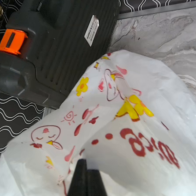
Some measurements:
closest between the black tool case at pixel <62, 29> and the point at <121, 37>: the black tool case at pixel <62, 29>
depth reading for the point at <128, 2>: 46.1 cm
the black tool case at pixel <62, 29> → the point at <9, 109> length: 28.1 cm
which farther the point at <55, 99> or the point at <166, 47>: the point at <166, 47>
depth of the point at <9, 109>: 40.3 cm
